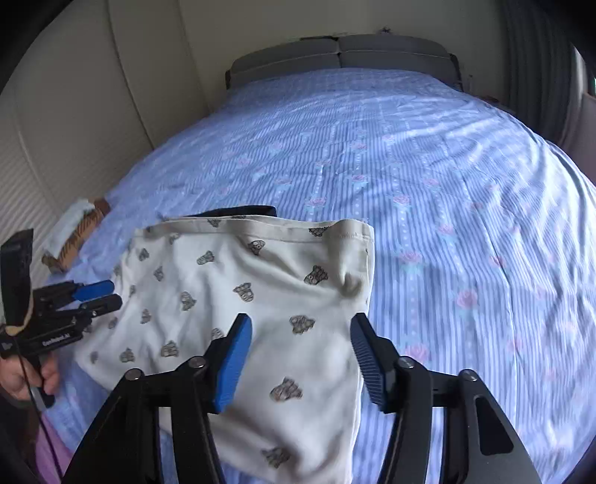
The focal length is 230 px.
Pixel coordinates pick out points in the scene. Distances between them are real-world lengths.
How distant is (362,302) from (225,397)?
0.453 feet

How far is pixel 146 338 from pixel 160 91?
1.975 meters

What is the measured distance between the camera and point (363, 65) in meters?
1.129

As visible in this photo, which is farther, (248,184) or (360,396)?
(248,184)

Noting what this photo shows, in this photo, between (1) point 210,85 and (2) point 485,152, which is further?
(1) point 210,85

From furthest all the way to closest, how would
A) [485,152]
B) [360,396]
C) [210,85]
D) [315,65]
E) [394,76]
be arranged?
[210,85] > [315,65] > [394,76] > [485,152] > [360,396]

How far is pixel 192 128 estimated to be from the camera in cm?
86.6

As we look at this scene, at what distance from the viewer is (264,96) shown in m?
1.044

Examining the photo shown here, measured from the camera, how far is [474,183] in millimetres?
253

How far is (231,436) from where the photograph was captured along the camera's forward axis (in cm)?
12.3

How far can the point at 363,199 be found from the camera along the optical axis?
26.1cm

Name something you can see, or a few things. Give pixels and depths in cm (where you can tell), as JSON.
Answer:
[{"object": "bed", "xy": [428, 156], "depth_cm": 30.6}, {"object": "grey headboard", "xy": [338, 55]}]

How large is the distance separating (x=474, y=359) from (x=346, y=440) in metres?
0.118

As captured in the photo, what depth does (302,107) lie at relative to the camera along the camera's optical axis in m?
0.605

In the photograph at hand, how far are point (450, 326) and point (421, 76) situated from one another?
1534 millimetres

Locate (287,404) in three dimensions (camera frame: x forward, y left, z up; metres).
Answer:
(0.137, 0.010, -0.106)

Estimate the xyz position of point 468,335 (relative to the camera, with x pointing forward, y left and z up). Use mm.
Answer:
(145, -139, -67)

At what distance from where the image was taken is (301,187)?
11.65 inches
